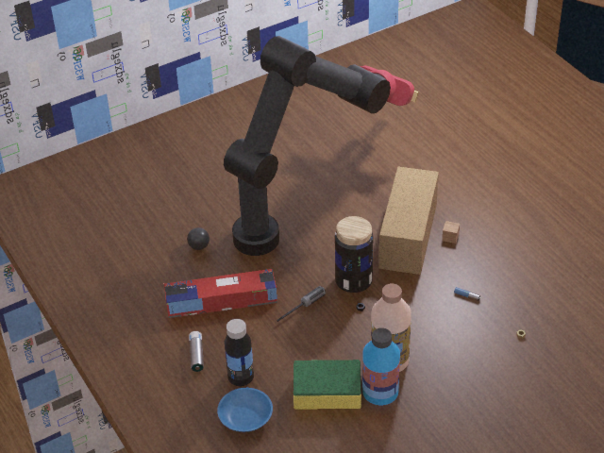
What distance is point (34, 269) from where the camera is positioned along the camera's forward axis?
87.76 inches

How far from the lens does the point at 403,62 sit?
263.8cm

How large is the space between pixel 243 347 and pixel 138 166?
1.926 feet

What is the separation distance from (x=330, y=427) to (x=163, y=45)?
2.847ft

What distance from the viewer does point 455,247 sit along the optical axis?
2.240m

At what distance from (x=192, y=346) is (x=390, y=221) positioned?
0.401 metres

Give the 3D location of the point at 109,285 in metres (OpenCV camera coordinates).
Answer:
(-0.331, 0.102, 2.196)

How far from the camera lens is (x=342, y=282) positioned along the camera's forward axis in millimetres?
2154

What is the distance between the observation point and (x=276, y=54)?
2.066 meters

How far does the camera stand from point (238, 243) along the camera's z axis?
2230mm

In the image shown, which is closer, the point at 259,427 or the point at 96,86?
the point at 259,427

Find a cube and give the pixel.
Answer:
(450,232)

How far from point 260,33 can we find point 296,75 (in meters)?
0.508

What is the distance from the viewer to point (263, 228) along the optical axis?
222.0 cm

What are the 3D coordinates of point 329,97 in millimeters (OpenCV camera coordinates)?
(56, -259, 2560)

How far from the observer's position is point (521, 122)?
248.7 cm

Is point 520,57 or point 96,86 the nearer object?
point 96,86

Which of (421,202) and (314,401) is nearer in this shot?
(314,401)
